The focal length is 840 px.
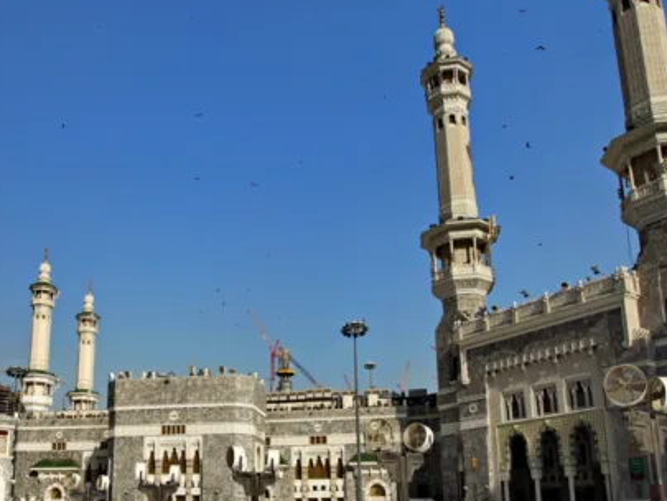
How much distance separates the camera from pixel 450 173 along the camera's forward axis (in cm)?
4657

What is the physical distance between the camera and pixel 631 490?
3348 cm

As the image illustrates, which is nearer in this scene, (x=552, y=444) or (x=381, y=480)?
(x=552, y=444)

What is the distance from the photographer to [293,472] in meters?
49.6

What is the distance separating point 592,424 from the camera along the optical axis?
3534 cm

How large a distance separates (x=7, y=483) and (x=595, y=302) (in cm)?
3702

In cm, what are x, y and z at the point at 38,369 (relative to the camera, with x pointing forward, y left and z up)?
(5748, 2067, -839)

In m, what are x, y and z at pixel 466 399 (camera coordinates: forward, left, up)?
(41.79, -6.45, -7.28)

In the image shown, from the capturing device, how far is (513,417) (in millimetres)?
39398

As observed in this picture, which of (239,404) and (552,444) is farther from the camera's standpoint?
(239,404)

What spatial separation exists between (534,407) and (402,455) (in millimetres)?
16366

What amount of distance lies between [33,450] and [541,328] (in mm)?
32757

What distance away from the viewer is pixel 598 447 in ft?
114

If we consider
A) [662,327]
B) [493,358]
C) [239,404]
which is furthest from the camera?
[239,404]

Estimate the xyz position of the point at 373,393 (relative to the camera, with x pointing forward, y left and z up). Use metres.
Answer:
(51.48, -2.34, -8.65)

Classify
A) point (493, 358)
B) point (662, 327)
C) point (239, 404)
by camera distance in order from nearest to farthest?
point (662, 327), point (493, 358), point (239, 404)

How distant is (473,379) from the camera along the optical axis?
137ft

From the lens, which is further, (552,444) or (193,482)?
(193,482)

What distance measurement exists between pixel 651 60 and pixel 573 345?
12.6m

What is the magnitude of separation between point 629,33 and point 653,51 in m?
1.43

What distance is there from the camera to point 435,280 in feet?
151

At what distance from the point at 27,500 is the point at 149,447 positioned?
371 inches

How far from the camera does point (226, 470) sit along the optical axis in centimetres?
4685
